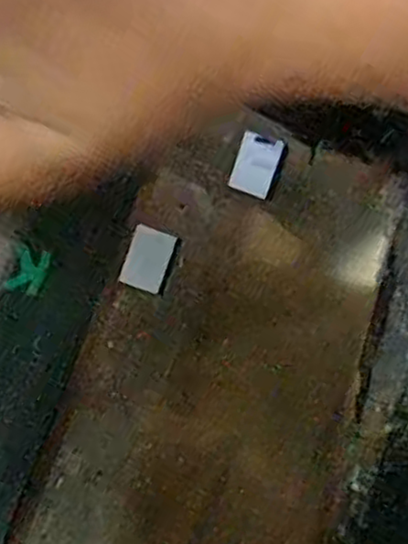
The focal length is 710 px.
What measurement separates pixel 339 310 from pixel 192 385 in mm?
111

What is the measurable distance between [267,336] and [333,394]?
0.188 feet

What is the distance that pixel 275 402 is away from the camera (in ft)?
1.514

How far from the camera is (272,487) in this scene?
0.446 metres

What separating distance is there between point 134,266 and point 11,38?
319 millimetres

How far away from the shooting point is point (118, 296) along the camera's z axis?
457 millimetres

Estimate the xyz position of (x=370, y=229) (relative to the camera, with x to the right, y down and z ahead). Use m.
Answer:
(0.114, -0.028, 0.492)

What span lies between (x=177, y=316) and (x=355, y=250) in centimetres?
13.0

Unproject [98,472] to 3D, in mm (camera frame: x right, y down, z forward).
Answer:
(-67, 127, 438)

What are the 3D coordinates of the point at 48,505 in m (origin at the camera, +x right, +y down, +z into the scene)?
(-0.096, 0.143, 0.424)

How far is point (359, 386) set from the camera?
1.517ft

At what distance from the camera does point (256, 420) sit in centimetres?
45.8

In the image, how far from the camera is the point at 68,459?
1.428 ft

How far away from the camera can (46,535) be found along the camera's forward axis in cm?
41.9

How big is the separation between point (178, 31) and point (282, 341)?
32.0 centimetres

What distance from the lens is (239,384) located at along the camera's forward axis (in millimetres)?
463

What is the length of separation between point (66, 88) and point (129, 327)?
12.32 inches

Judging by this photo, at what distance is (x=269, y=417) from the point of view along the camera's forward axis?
0.459m

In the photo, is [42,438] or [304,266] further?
[304,266]

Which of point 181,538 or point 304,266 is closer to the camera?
point 181,538
